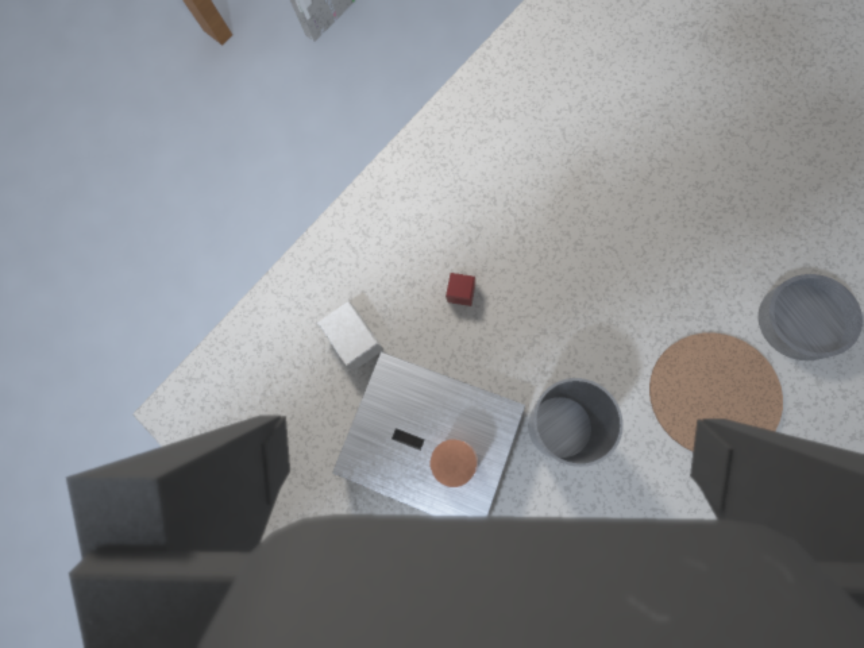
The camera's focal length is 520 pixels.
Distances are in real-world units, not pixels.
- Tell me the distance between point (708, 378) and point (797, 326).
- roughly 80mm
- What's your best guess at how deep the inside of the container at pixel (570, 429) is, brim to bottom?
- roughly 82mm
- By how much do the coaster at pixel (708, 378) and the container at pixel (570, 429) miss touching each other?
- roughly 48mm
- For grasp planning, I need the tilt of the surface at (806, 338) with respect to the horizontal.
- roughly 0 deg
